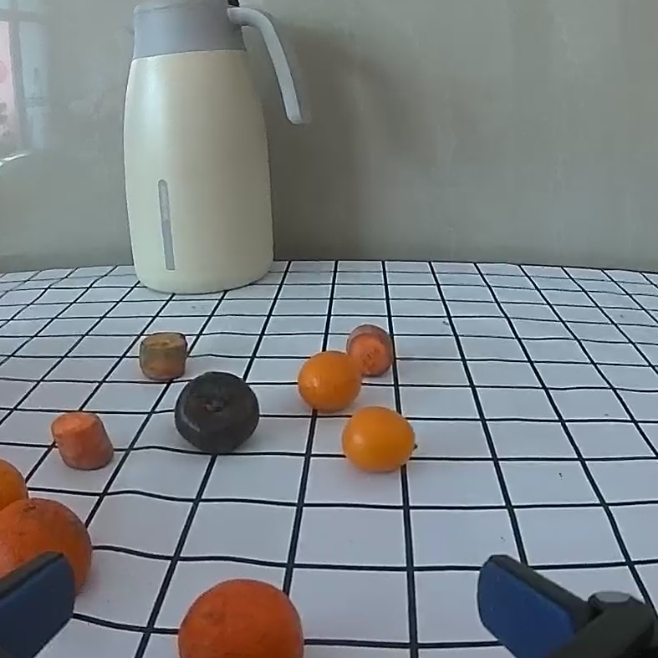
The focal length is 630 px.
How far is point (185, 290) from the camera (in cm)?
53.7
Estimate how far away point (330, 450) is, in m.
0.314
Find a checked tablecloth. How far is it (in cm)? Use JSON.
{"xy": [587, 447], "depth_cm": 30.2}
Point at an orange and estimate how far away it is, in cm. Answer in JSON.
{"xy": [242, 641], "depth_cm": 17.0}
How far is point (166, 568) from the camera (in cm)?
24.2
